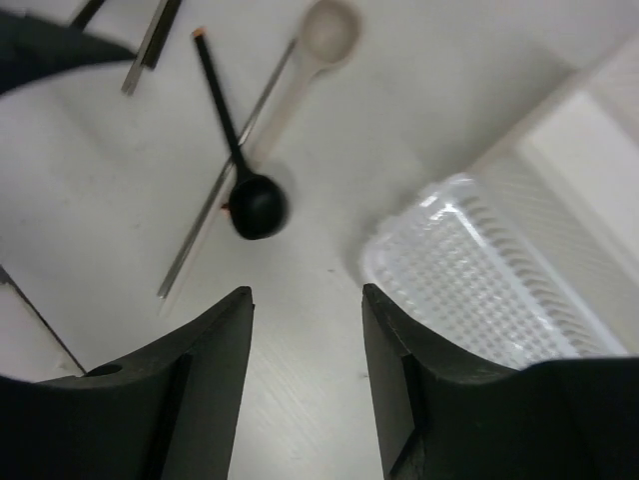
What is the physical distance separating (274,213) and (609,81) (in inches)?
9.99

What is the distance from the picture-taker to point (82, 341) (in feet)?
1.062

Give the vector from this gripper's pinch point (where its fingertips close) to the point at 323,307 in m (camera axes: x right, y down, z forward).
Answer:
(0.007, 0.031, 0.159)

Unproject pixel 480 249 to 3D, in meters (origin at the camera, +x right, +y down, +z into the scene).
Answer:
(0.119, 0.005, 0.294)

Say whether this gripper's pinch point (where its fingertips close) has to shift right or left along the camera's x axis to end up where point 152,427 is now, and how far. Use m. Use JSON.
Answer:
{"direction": "left", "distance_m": 0.021}

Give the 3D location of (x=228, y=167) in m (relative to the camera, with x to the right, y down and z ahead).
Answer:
(-0.073, -0.059, 0.310)

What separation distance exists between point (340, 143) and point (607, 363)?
11.18 inches

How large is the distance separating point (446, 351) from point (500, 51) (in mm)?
289

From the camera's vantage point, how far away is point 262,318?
312 millimetres

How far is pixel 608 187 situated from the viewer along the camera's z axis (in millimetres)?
287

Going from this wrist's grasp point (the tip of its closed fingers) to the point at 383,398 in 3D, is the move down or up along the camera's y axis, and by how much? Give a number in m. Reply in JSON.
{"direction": "down", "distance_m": 0.021}

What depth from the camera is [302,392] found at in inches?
12.27

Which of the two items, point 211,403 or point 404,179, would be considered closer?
point 211,403

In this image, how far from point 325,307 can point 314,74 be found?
180 mm

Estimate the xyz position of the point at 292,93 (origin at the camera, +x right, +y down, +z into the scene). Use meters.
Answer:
(-0.023, -0.115, 0.305)

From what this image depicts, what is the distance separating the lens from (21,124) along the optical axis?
32.1 centimetres

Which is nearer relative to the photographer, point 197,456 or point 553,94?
point 197,456

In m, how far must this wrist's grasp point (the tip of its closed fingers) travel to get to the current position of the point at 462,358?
0.079

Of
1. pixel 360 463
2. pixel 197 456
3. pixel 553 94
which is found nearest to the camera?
pixel 197 456

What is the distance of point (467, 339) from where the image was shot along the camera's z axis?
298mm

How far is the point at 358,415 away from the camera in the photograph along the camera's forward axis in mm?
309

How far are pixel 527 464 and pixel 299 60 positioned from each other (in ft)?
1.030

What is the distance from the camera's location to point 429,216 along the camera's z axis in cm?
29.4

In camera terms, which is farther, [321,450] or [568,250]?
[321,450]

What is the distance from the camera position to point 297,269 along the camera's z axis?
30.9 centimetres

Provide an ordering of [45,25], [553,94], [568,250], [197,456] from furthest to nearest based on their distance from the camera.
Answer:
[553,94]
[568,250]
[45,25]
[197,456]

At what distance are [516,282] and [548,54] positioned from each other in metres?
0.172
